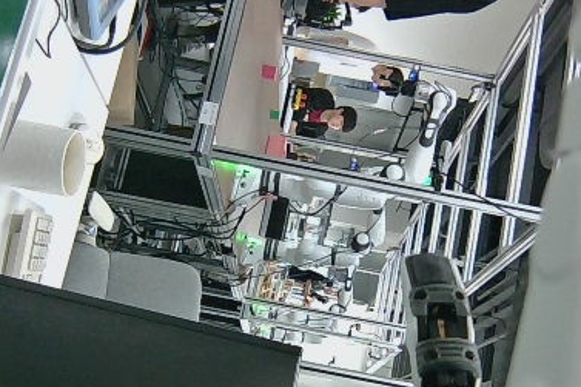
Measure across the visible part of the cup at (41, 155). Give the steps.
Actual size: about 8.0 cm
Endpoints: (36, 190), (47, 125)
Apparent size = sqrt((47 - 36)^2 + (190 - 125)^2) = 66 px
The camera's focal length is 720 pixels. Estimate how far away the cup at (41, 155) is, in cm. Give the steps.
Distance from the camera = focal length * actual size / apparent size = 720 * 8.0 / 66 = 87.3 cm
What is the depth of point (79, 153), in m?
0.92
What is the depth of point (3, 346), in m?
0.56
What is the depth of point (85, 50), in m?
1.08
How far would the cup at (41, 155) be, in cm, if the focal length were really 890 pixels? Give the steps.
Distance from the camera = focal length * actual size / apparent size = 890 * 8.0 / 66 = 107.9 cm
